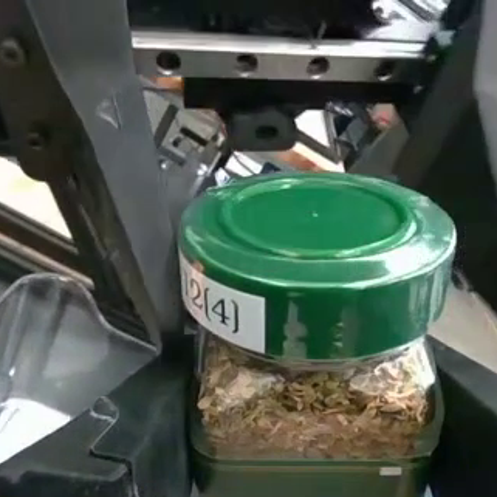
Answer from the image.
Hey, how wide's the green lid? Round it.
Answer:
4 cm
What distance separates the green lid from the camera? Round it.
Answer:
7 cm
